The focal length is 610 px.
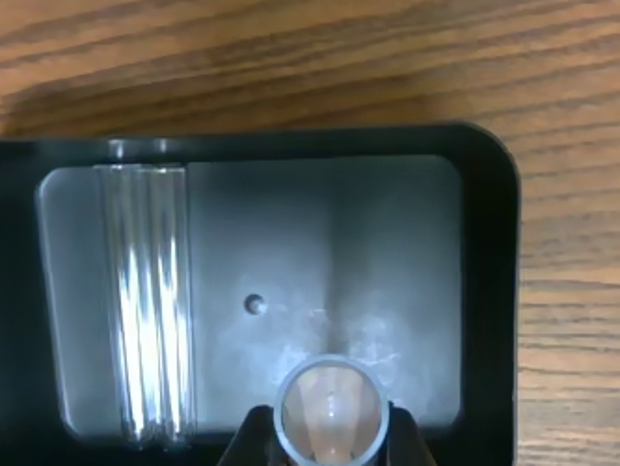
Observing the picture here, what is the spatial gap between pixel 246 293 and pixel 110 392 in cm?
6.8

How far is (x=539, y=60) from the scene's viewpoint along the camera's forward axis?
8.97 inches

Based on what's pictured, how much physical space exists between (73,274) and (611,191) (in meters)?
0.21

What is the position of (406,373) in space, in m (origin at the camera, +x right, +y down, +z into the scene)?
(0.038, 0.056, 0.238)

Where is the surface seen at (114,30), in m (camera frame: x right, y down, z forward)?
(-0.072, -0.075, 0.232)

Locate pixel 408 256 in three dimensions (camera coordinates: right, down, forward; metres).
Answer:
(0.038, 0.009, 0.233)

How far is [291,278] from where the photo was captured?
236 mm

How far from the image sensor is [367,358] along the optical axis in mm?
239

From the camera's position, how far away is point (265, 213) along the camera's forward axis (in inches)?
9.25

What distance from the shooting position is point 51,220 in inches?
9.33

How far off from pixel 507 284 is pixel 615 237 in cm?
6.3

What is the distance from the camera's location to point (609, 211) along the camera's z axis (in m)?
0.23

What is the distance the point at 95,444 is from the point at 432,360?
0.457 ft

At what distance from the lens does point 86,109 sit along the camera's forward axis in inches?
9.26

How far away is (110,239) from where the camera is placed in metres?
0.24

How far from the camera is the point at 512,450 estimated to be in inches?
7.83

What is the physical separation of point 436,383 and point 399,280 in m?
0.04
